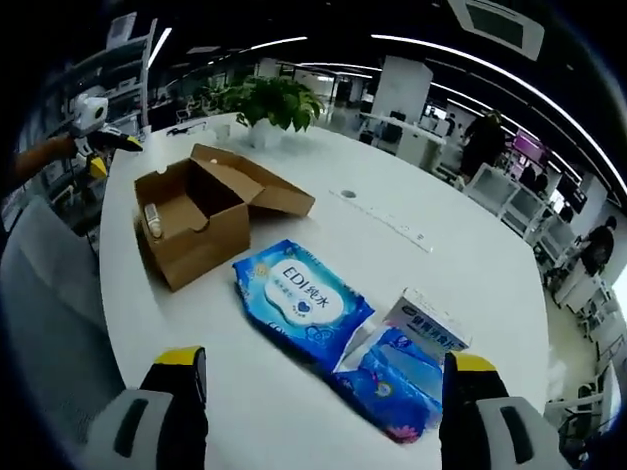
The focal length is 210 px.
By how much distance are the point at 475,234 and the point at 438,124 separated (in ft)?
17.510

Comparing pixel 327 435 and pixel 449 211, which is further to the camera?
pixel 449 211

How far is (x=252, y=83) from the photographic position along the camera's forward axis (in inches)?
22.01

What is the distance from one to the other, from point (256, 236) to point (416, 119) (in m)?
5.777

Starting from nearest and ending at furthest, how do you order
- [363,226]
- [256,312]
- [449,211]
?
[256,312]
[363,226]
[449,211]

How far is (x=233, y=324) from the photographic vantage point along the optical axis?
9.49 inches

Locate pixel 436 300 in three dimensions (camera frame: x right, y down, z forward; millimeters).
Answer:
(213, 110, 309)

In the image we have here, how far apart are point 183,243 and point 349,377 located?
0.254 meters

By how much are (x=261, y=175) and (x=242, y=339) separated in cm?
38.7

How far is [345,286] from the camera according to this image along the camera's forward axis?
0.877ft

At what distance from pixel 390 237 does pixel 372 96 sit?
5914 millimetres

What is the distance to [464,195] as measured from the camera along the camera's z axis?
766 millimetres

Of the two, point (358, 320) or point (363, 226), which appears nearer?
point (358, 320)

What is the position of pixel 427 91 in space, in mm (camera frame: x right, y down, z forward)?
(2870, -3862, 3999)

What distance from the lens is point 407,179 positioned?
728 mm

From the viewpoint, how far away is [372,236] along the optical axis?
0.419 metres

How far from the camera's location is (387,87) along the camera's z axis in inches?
169.87

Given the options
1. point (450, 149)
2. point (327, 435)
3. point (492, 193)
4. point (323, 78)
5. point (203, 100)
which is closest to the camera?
point (327, 435)

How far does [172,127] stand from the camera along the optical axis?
119.3cm

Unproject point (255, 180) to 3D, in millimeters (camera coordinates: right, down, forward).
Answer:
(-146, -138, 507)

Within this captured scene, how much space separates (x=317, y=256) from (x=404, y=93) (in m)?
5.881

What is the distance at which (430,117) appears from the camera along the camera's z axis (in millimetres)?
4376

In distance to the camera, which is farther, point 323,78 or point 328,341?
point 323,78
